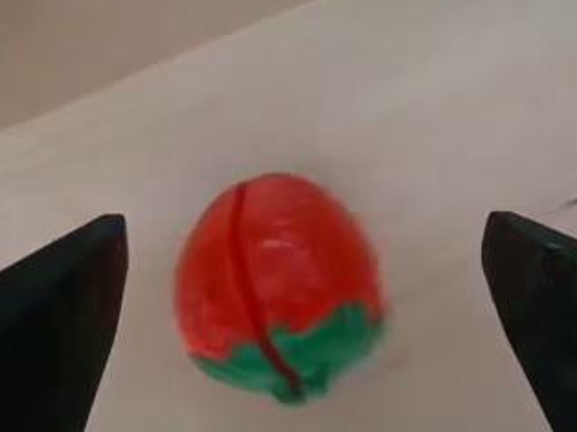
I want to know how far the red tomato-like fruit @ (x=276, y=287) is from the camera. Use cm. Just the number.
11.7
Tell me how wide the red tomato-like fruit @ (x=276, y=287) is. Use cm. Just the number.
4.6
